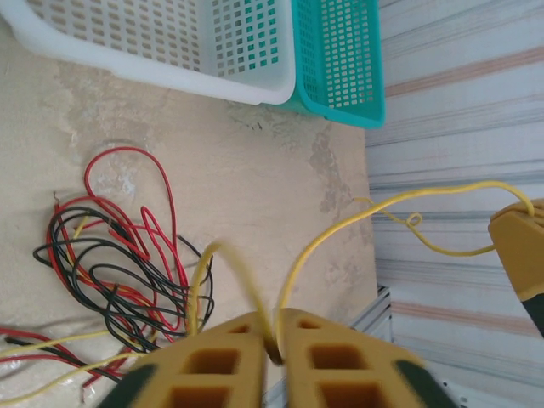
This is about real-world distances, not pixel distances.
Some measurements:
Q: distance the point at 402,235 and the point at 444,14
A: 48.8 centimeters.
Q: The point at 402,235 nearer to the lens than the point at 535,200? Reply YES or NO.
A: NO.
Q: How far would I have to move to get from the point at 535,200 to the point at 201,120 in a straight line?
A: 32.6 centimeters.
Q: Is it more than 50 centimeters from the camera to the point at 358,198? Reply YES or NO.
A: YES.
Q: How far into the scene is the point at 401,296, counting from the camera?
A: 81.2 centimeters.
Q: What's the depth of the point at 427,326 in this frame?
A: 78.3 centimeters.
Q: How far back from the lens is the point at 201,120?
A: 39.1 centimeters.
